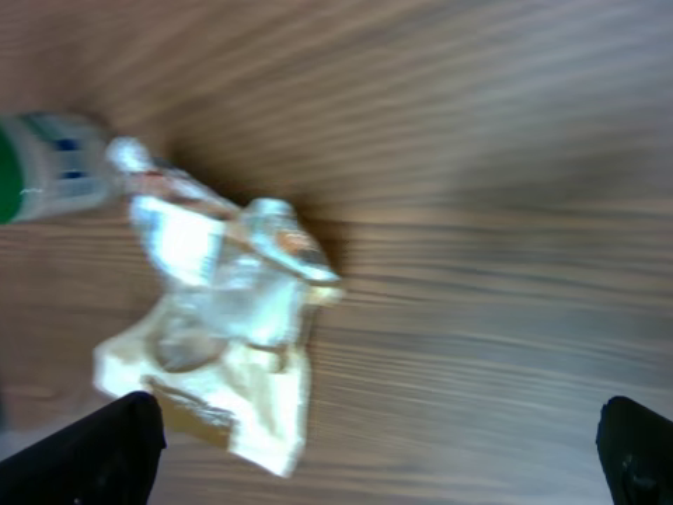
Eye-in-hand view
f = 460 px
Q1. Compute the left/right, up/down and forward/back components of the move to the green-lidded jar, in the hand frame.
A1. Left: 207 mm, up: 5 mm and forward: 183 mm.

